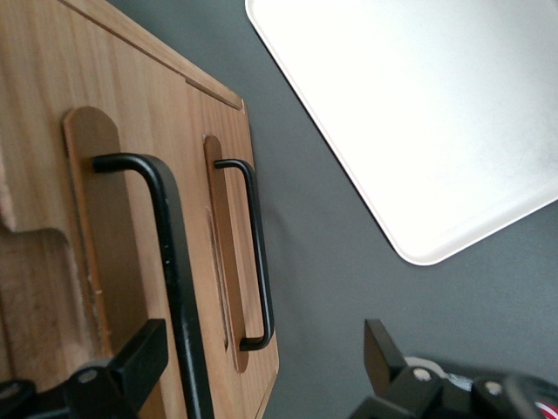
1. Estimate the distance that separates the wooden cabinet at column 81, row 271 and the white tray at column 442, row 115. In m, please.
0.372 metres
